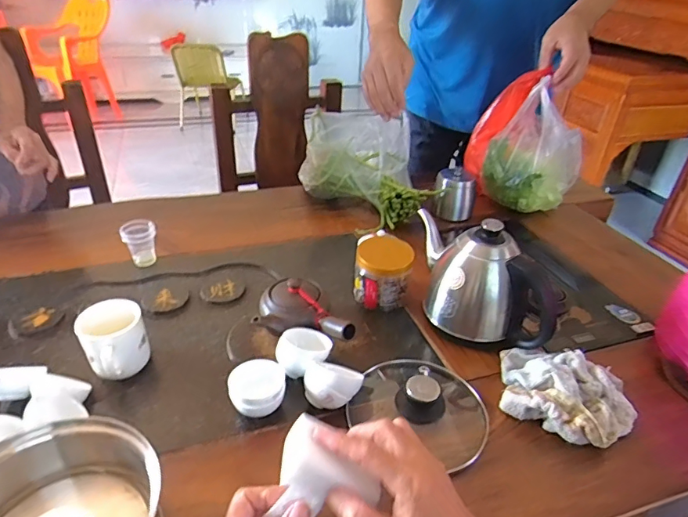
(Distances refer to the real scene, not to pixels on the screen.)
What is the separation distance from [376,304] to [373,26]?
563 millimetres

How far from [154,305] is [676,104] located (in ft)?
7.191

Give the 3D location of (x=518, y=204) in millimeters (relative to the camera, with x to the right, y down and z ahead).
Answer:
(351, -107, 942)

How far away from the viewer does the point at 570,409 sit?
1.672 feet

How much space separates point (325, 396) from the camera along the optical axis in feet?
1.677

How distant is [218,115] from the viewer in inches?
55.51

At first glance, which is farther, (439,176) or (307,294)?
(439,176)

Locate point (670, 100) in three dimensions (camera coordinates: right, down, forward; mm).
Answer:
(1348, -649, 1950)

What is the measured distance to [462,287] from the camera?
617 mm

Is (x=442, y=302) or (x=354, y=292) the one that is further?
(x=354, y=292)

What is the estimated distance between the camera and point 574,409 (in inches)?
20.05

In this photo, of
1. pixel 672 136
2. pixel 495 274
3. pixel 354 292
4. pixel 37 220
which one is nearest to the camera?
pixel 495 274

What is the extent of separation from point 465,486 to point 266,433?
0.708 ft

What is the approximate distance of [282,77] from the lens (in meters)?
1.432

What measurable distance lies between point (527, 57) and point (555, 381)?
784mm

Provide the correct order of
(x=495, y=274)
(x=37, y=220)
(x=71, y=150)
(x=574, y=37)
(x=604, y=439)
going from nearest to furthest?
(x=604, y=439), (x=495, y=274), (x=574, y=37), (x=37, y=220), (x=71, y=150)

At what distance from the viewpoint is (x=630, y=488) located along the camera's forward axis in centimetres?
48.2

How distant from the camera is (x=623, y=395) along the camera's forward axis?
0.544 m

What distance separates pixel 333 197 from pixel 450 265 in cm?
40.5

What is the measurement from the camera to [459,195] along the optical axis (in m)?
0.909

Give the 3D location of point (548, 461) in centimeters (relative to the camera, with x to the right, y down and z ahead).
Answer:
(22.2, 22.1, 49.9)

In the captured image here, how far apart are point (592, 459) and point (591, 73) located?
6.636ft
